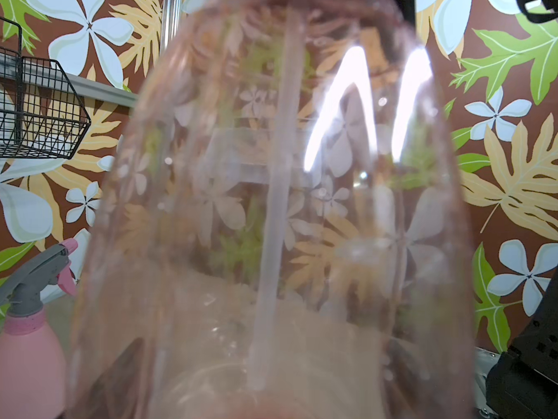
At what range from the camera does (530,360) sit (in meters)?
0.335

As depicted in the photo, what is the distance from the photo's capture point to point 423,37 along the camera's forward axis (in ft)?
1.852

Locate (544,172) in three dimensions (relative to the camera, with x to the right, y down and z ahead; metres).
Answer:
(0.501, -0.067, 0.549)

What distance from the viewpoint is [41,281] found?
10.32 inches

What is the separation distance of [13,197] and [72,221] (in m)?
0.126

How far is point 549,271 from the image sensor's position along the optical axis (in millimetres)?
575

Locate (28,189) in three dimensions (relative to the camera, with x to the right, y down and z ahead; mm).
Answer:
(-447, -34, 471)

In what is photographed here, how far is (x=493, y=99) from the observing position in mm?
551

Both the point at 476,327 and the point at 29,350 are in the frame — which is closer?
the point at 29,350

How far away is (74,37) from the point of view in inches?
19.10

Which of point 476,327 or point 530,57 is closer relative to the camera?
point 530,57

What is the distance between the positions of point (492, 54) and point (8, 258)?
95.2 cm

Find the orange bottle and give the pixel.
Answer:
(256, 219)

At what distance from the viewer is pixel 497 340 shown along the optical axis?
62.2cm

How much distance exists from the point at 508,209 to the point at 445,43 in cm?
33.2

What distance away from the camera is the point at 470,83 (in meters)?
0.557

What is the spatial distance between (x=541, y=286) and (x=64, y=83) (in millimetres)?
977

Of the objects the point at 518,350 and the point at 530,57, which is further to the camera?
the point at 530,57
